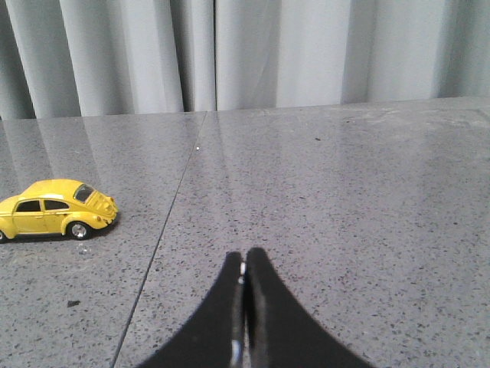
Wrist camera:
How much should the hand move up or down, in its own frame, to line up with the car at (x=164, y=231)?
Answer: Move 8.4cm down.
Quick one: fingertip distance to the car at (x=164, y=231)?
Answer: Around 21.1cm to the car at (x=164, y=231).
